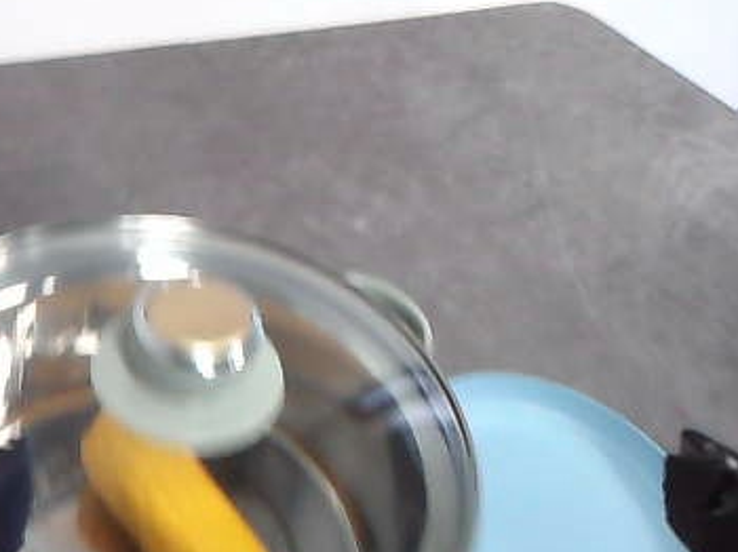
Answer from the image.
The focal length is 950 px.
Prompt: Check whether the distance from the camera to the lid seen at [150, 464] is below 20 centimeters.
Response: no

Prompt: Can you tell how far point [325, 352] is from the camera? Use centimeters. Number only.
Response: 44.5

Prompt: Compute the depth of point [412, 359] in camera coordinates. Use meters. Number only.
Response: 0.434

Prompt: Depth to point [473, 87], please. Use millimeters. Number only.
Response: 964

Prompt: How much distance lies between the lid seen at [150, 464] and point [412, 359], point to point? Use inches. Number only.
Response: 4.9

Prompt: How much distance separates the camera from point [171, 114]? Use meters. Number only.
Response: 0.799

